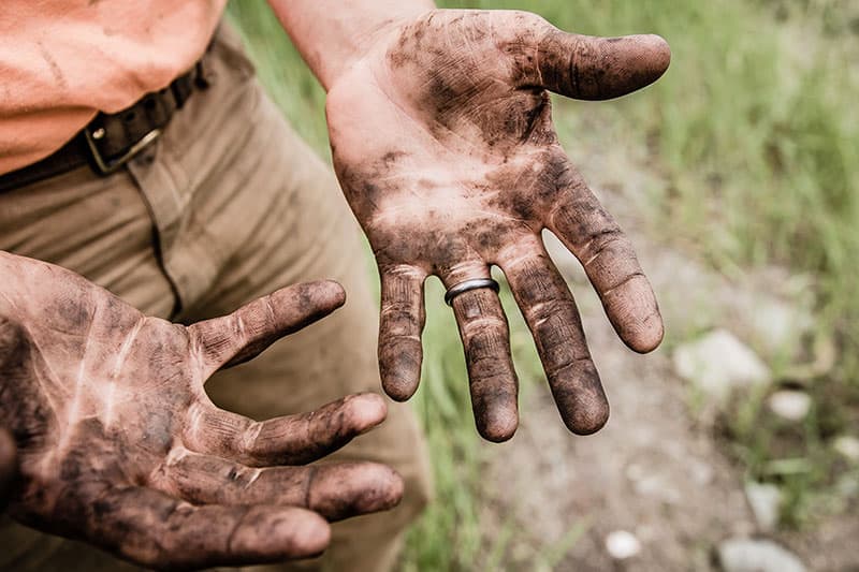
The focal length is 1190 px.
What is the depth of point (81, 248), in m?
0.67
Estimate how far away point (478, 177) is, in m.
0.67
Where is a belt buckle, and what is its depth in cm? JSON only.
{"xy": [121, 159], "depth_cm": 66.9}
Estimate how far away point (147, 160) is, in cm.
68.8
